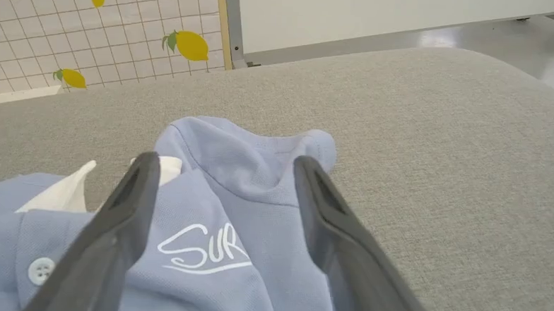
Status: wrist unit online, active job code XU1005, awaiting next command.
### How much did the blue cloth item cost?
Can't tell from the photo

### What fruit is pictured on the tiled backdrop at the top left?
Lemon

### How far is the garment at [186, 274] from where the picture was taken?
16.6 centimetres

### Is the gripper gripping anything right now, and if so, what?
No, its jaws look empty

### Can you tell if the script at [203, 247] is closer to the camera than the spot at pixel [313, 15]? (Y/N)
Y

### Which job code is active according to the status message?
The active job code is XU1005.

